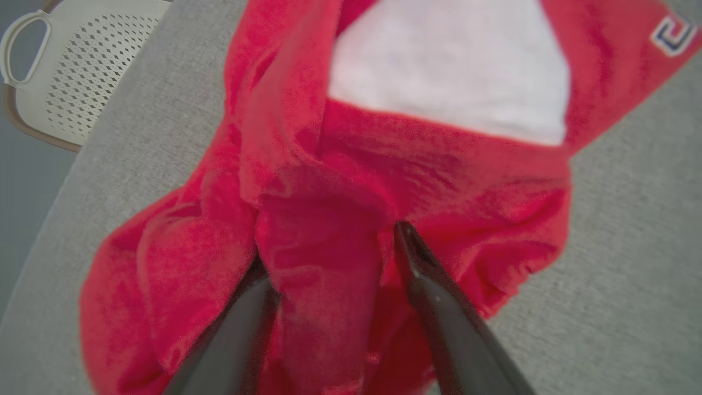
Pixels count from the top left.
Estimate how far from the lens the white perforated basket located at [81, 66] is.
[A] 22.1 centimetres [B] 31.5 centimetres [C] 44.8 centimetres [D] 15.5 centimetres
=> C
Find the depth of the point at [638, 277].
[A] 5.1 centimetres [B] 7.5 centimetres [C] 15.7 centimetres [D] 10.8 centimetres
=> D
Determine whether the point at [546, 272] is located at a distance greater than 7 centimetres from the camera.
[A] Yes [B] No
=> A
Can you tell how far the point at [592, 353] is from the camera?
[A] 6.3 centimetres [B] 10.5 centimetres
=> B
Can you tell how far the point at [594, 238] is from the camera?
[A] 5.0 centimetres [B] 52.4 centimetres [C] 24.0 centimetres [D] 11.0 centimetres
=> D
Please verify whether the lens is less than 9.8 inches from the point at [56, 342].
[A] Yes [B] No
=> A
